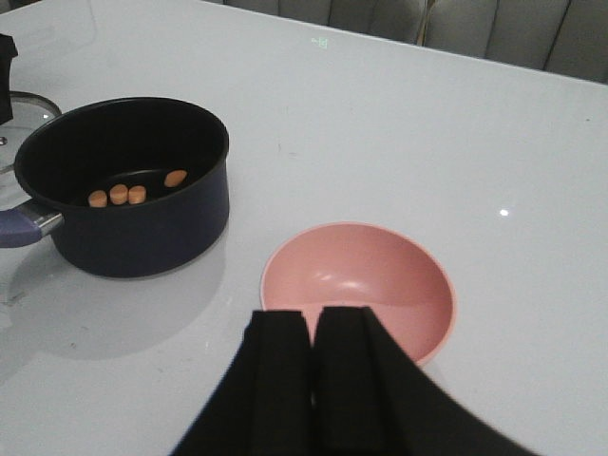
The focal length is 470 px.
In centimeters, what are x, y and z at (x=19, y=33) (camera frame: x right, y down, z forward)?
(-47.7, -31.0, 79.8)

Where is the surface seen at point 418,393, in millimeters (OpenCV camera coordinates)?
(20, 30, 79)

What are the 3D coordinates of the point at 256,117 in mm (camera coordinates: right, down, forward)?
(-58, -131, 615)

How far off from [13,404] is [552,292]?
42.3 cm

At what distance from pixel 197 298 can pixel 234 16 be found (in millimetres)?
683

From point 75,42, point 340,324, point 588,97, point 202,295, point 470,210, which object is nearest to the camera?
point 340,324

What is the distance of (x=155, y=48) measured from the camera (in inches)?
30.30

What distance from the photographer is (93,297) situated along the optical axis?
38.2 cm

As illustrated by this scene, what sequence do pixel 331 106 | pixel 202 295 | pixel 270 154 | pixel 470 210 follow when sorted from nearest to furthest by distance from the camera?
pixel 202 295, pixel 470 210, pixel 270 154, pixel 331 106

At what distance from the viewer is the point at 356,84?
700 mm

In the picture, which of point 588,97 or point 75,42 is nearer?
point 588,97

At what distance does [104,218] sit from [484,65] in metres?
0.657

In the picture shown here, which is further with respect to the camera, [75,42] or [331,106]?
[75,42]

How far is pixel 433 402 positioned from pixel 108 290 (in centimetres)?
36.2

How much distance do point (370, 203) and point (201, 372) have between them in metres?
0.244

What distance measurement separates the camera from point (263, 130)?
0.590 metres

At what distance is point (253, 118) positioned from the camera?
0.612m

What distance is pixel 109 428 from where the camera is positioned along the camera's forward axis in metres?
0.305

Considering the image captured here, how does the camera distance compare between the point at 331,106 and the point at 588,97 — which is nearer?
the point at 331,106

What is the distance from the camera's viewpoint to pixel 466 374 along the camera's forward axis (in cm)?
34.2

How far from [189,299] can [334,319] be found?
0.985ft

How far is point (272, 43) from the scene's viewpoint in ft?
2.647

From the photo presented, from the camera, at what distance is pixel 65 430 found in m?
0.303
